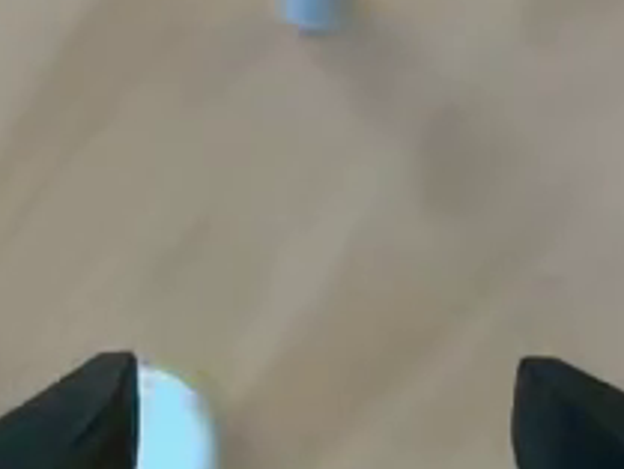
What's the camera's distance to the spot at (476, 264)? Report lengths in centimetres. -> The depth is 23.3 cm.
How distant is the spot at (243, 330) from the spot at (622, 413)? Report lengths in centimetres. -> About 14.6 cm apart.
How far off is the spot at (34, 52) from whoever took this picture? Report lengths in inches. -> The depth is 9.2 in.
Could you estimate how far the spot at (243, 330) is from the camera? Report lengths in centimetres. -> It's 23.0 cm away.
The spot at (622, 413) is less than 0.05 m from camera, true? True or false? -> False
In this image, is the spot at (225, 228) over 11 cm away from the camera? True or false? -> True
